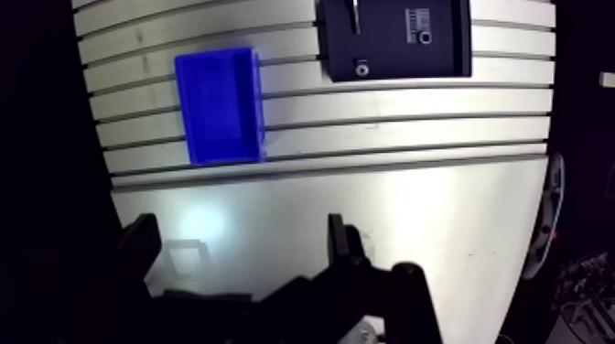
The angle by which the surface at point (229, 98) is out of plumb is 88°.
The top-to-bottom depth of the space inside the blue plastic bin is 7 cm.
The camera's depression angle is 68°.
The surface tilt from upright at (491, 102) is 90°.
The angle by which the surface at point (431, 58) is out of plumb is 88°.
